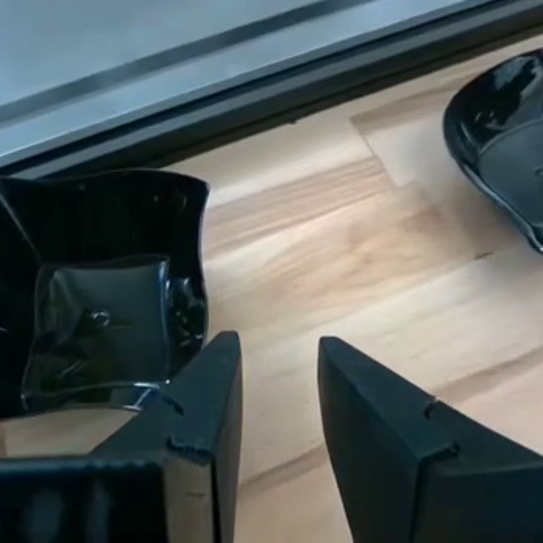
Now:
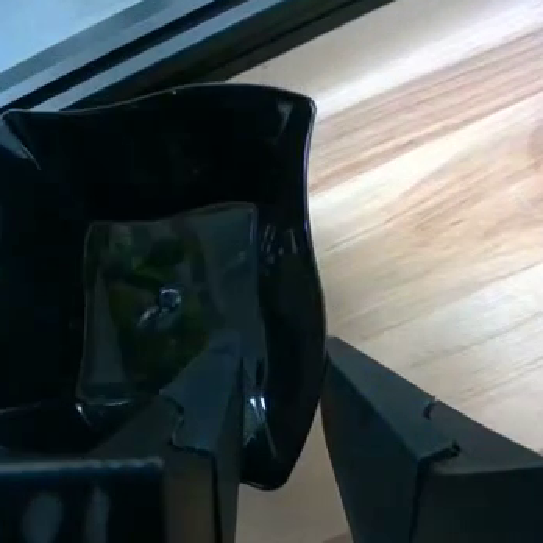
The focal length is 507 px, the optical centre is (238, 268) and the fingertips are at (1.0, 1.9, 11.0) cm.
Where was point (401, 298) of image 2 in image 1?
[260, 335]
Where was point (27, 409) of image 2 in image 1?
out of view
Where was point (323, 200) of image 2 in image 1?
[209, 265]
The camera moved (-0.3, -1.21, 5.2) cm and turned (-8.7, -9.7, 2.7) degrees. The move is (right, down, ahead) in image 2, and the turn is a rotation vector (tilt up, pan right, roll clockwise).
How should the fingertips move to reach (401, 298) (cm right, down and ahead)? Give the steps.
Match in image 1: (260, 335)
Lens distortion: small
Without the rotation = (260, 335) rotated by (8.7, 9.7, -2.7) degrees = (348, 255)
Parallax in x = 348 − 401 = -53 px
Pixels from centre = 348 − 238 = 110 px
Depth = (focal length × move right − pixels from centre × move ahead) / parallax = (507 × (-0.3) − 110 × 5.2) / (-53) = (-152.1 − 572) / (-53) = -724.1 / (-53) = 13.7 cm
Right of the camera = (x − centre x) × depth / focal length = (401 − 238) × 13.7 / 507 = 4.4 cm
Down from the camera = (y − centre y) × depth / focal length = (298 − 268) × 13.7 / 507 = 0.8 cm
Offset = (right, down, depth) − fingertips = (4.4, 0.8, 13.7) − (1.0, 1.9, 11.0) = (3.4, -1.1, 2.7) cm
Is that point where the fingertips would close? no
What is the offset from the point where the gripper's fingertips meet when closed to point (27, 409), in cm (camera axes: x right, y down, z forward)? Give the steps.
Match in image 1: out of view, so can't triangulate
Estimated depth ≈ 12.9 cm
Right of the camera = (x − centre x) × depth / focal length = (27 − 238) × 12.9 / 507 = -5.4 cm
Down from the camera = (y − centre y) × depth / focal length = (409 − 268) × 12.9 / 507 = 3.6 cm
Offset = (right, down, depth) − fingertips = (-5.4, 3.6, 12.9) − (1.0, 1.9, 11.0) = (-6.4, 1.7, 1.9) cm
Is that point where the fingertips would close? no
